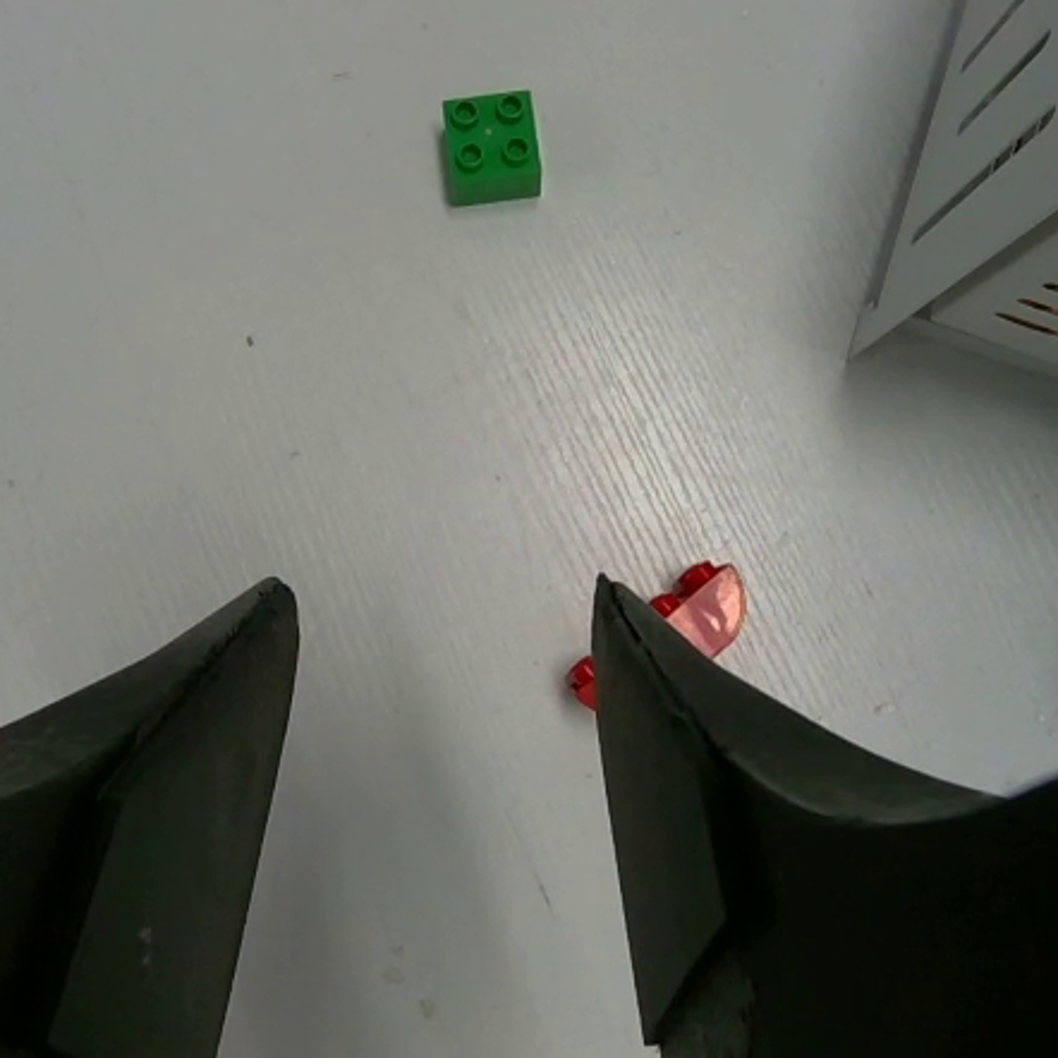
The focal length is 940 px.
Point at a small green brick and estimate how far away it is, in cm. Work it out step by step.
Location: (489, 130)
Opposite edges: (484, 97), (497, 199)
Size in the image = sqrt((497 - 484)^2 + (199 - 97)^2) = 103 px
Actual size: about 3.5 cm
Depth = focal length * actual size / size in the image = 940 * 3.5 / 103 = 31.9 cm
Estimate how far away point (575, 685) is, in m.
0.321
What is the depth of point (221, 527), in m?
0.331
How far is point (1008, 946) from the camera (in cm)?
3.9
